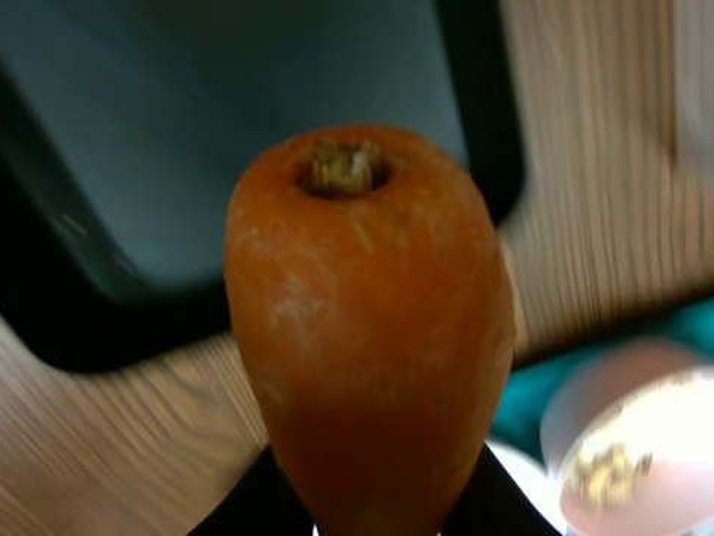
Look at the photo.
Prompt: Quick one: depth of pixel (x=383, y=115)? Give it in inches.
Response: roughly 7.4 inches

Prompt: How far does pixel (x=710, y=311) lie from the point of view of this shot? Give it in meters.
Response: roughly 0.250 meters

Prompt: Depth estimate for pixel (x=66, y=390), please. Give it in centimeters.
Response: roughly 23.2 centimeters

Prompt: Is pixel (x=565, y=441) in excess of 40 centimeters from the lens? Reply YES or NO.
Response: NO

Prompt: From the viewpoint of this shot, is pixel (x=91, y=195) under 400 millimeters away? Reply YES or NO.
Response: YES

